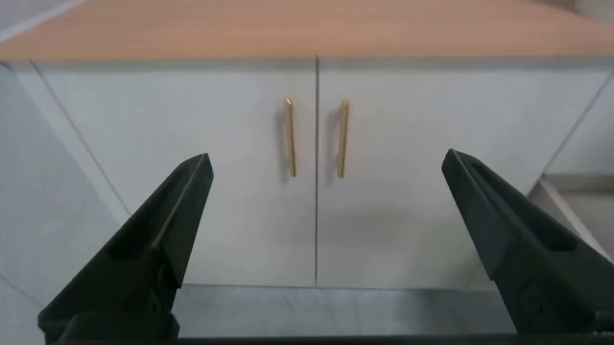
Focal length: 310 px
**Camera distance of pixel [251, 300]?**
102 centimeters.

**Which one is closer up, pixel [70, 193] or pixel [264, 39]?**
Pixel [264, 39].

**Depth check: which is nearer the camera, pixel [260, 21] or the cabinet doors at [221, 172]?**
Pixel [260, 21].

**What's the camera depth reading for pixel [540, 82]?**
45 centimeters.

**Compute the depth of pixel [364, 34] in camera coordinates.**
44 centimeters.

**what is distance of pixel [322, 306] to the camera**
101 centimeters.

